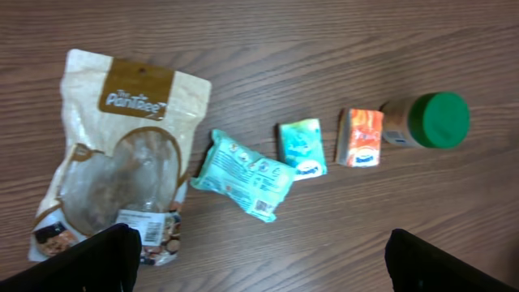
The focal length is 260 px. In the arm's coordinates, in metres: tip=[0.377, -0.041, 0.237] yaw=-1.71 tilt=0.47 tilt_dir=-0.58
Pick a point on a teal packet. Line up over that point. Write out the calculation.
Teal packet: pixel (242, 174)
Spot straight below the gripper: (220, 170)
Offset right in the image ≈ 0.026 m
Offset up in the image ≈ -0.008 m
Image right, in the arm's axes = (cos(yaw), sin(yaw)) = (cos(-1.71), sin(-1.71)) = (-0.139, -0.990)
Image up, in the arm's axes = (-sin(yaw), cos(yaw)) = (0.990, -0.139)
Move = offset right * image right + offset up * image up = 0.026 * (-0.139, -0.990) + (-0.008) * (0.990, -0.139) = (-0.012, -0.025) m
Goal = tip + move = (0.377, -0.041) + (-0.012, -0.025) = (0.365, -0.066) m
Length of the move = sqrt((-0.012)^2 + (-0.025)^2) = 0.028 m
Lined up before the move (within 0.02 m)? 0.028 >= 0.02, so no
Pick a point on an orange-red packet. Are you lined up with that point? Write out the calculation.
Orange-red packet: pixel (358, 154)
Spot straight below the gripper: (220, 170)
Offset right in the image ≈ 0.177 m
Offset up in the image ≈ 0.016 m
Image right, in the arm's axes = (cos(yaw), sin(yaw)) = (cos(-1.71), sin(-1.71)) = (-0.139, -0.990)
Image up, in the arm's axes = (-sin(yaw), cos(yaw)) = (0.990, -0.139)
Move = offset right * image right + offset up * image up = 0.177 * (-0.139, -0.990) + 0.016 * (0.990, -0.139) = (-0.009, -0.177) m
Goal = tip + move = (0.377, -0.041) + (-0.009, -0.177) = (0.368, -0.218) m
Length of the move = sqrt((-0.009)^2 + (-0.177)^2) = 0.177 m
Lined up (within 0.02 m)? 0.177 >= 0.02, so no
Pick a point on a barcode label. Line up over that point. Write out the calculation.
Barcode label: pixel (144, 221)
Spot straight below the gripper: (220, 170)
Offset right in the image ≈ -0.083 m
Offset up in the image ≈ -0.057 m
Image right, in the arm's axes = (cos(yaw), sin(yaw)) = (cos(-1.71), sin(-1.71)) = (-0.139, -0.990)
Image up, in the arm's axes = (-sin(yaw), cos(yaw)) = (0.990, -0.139)
Move = offset right * image right + offset up * image up = -0.083 * (-0.139, -0.990) + (-0.057) * (0.990, -0.139) = (-0.045, 0.090) m
Goal = tip + move = (0.377, -0.041) + (-0.045, 0.090) = (0.332, 0.049) m
Length of the move = sqrt((-0.045)^2 + 0.090^2) = 0.101 m
Lined up before the move (within 0.02 m)? 0.101 >= 0.02, so no
